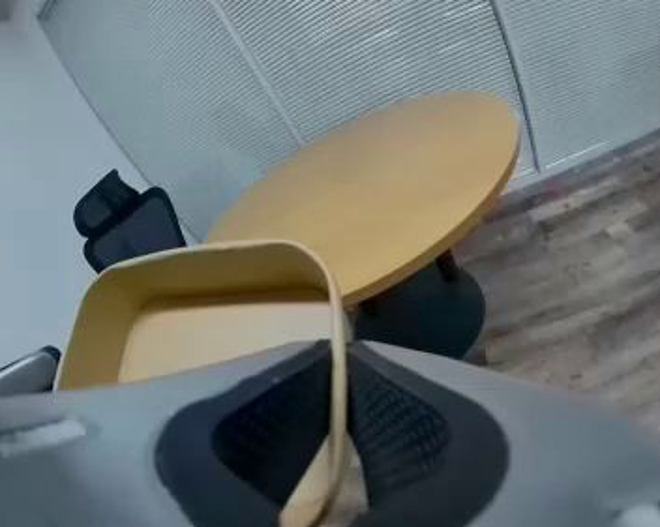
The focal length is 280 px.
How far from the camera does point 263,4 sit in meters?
0.98

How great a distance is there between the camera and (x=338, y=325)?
11.8cm

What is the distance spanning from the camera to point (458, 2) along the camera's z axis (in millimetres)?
885

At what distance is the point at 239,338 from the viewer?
0.15m

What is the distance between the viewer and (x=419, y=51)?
42.25 inches

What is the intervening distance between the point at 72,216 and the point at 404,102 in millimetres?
1905

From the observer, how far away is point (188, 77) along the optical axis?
4.144 feet

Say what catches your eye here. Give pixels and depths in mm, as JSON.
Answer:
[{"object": "container", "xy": [220, 314], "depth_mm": 160}]

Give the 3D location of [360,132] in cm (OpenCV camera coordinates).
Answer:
(12.3, -51.0, 102.4)

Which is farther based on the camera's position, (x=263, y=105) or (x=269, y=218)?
(x=263, y=105)

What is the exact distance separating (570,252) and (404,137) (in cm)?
98.6

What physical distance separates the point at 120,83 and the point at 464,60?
2004 millimetres

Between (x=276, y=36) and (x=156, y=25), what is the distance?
0.72m

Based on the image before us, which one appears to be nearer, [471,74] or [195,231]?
[471,74]

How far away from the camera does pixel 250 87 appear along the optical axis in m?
1.28

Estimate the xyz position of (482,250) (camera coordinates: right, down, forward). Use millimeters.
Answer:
(785, -47, 1364)

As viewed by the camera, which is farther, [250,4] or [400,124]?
[250,4]

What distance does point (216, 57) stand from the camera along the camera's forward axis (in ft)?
3.86
